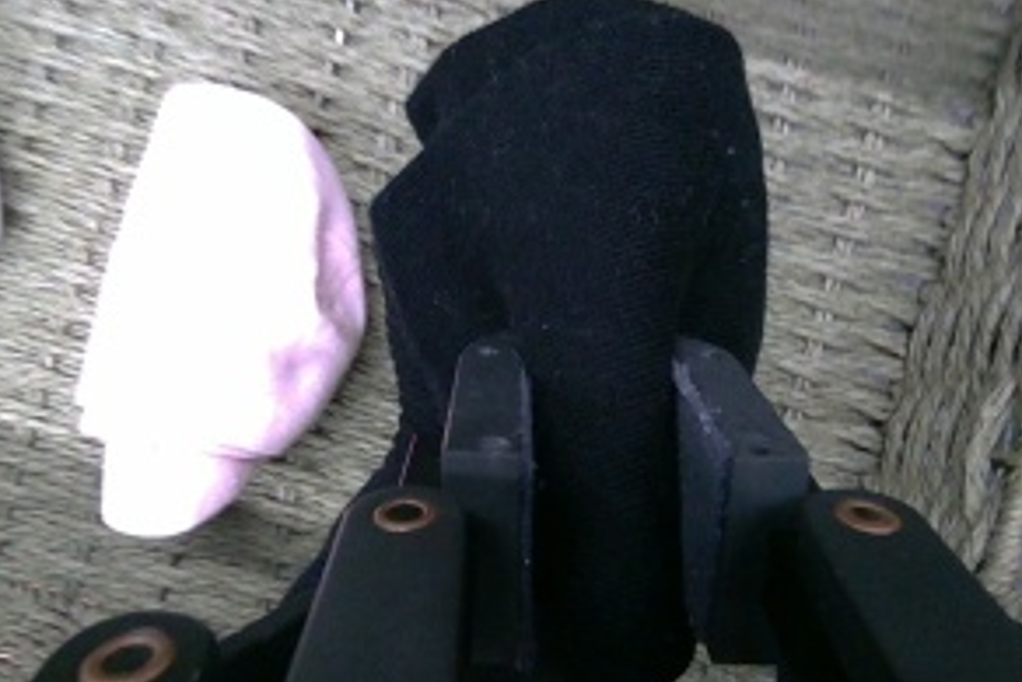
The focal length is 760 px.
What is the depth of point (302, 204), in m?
0.183
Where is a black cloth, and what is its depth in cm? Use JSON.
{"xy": [568, 222], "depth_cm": 9.4}
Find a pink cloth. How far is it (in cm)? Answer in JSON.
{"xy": [229, 323], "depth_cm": 17.2}
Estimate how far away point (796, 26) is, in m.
0.223
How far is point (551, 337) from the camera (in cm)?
9.5
